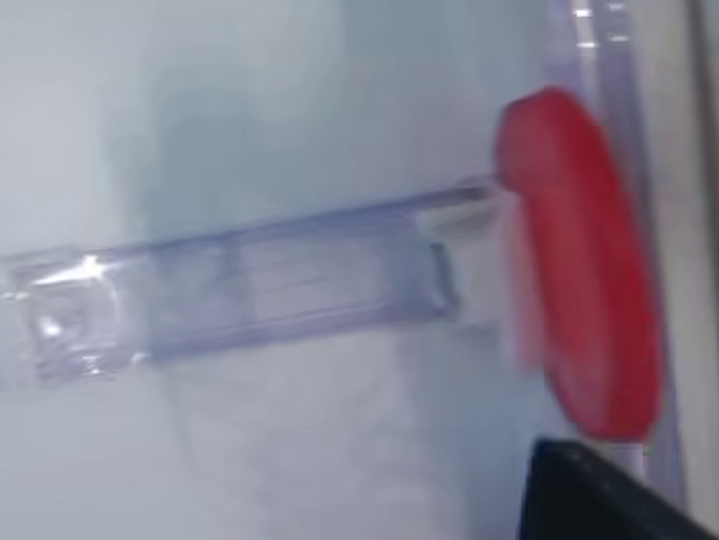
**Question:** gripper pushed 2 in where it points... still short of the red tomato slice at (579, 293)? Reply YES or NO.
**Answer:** YES

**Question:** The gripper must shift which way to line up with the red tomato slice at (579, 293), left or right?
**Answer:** right

